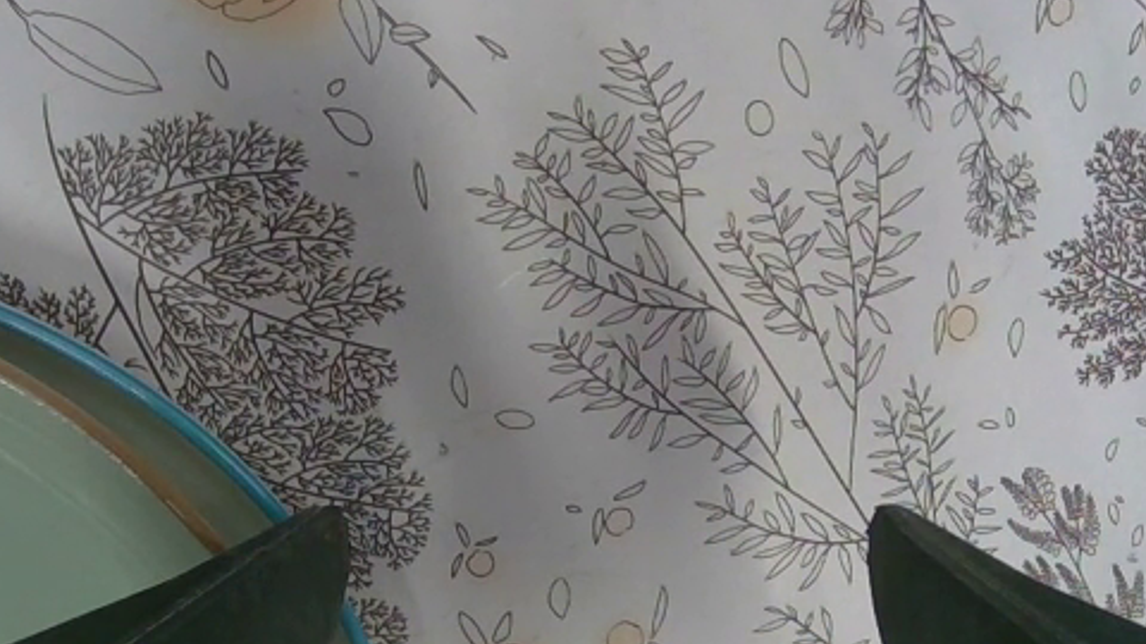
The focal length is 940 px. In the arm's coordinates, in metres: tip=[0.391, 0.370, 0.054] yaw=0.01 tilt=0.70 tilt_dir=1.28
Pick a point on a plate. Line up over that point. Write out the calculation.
Plate: at (29, 420)
Spot straight below the gripper: (560, 471)
Offset right in the picture ≈ -0.085 m
Offset up in the picture ≈ 0.019 m
Picture right, in the arm's axes = (cos(yaw), sin(yaw)) = (cos(0.01), sin(0.01)) = (1.000, 0.010)
Picture up, in the arm's axes = (-sin(yaw), cos(yaw)) = (-0.010, 1.000)
Move = offset right × picture right + offset up × picture up = -0.085 × (1.000, 0.010) + 0.019 × (-0.010, 1.000) = (-0.085, 0.018) m
Goal = tip + move = (0.391, 0.370) + (-0.085, 0.018) = (0.306, 0.388) m
Length of the move = √((-0.085)² + 0.018²) = 0.087 m
Lined up before the move (within 0.02 m)? 0.087 ≥ 0.02, so no
